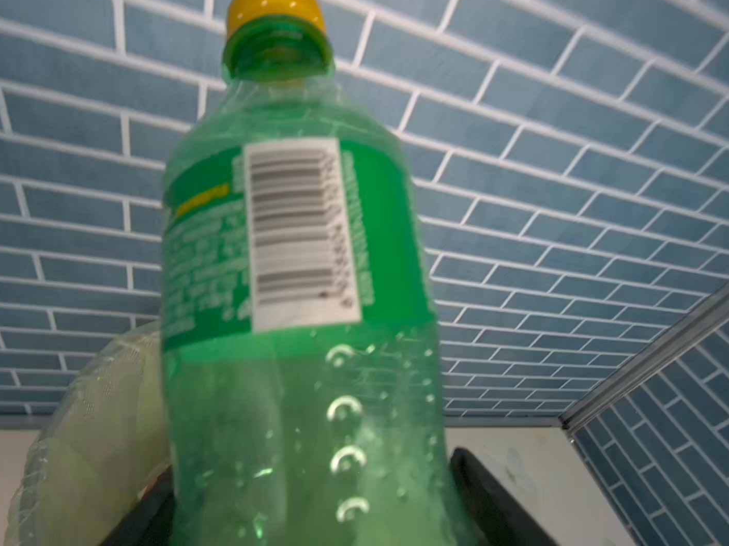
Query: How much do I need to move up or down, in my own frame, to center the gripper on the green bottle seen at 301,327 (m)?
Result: 0.055 meters up
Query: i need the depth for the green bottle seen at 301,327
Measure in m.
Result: 0.055 meters
